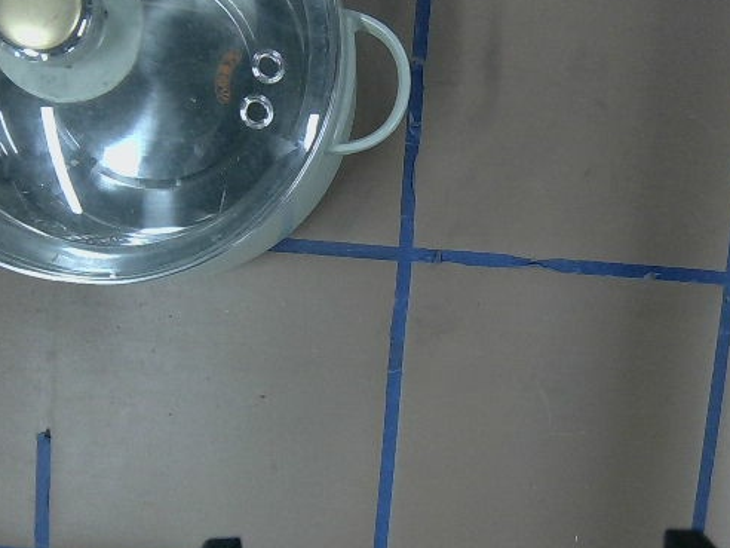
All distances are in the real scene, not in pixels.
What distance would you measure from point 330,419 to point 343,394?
2.1 cm

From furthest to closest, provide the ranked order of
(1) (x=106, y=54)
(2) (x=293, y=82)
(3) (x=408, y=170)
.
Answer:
(3) (x=408, y=170) > (2) (x=293, y=82) > (1) (x=106, y=54)

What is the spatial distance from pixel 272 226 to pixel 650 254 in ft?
0.91

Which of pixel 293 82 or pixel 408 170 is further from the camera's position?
pixel 408 170

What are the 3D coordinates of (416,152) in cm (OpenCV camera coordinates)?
(3.6, -8.5, 48.2)

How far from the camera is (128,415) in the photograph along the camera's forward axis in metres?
0.50

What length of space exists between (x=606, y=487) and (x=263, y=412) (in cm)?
25.8

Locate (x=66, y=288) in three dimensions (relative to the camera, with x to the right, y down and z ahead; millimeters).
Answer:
(-208, 11, 490)

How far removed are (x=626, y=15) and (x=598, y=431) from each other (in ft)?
0.96

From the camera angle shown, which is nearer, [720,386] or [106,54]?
[106,54]

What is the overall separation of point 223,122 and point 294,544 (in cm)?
31.0

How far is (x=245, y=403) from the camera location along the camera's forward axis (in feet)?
1.63

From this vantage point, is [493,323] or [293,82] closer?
[293,82]

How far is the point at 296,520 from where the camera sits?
0.50 meters

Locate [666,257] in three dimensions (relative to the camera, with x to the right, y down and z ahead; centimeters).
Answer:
(21.6, -1.2, 48.6)

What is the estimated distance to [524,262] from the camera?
487 millimetres

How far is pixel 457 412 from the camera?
0.49 metres

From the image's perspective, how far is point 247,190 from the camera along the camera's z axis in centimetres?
35.9

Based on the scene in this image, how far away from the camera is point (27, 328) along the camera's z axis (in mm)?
492

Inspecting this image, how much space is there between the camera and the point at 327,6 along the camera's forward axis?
1.144 feet

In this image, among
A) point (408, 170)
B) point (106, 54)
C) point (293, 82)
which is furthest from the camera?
point (408, 170)

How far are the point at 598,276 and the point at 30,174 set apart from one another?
0.36 metres

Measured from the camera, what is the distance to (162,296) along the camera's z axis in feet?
1.61
